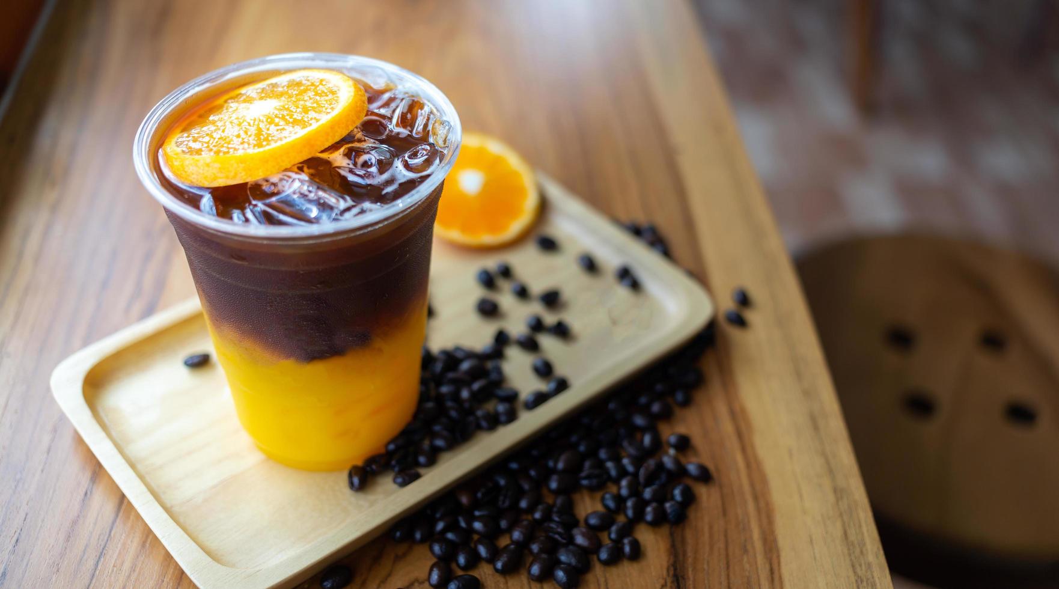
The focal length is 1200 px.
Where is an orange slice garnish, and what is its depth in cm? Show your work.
Position in the image: (264, 127)
Endpoints: (166, 163), (363, 91)
Apparent size = √((363 − 166)² + (163 − 91)²) = 210 px
Physical size ≈ 6.0 cm
Distance = focal length × physical size / apparent size = 1200 × 6.0 / 210 = 34.3 cm
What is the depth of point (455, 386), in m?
0.429
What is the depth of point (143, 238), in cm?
47.8
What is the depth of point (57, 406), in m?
0.405
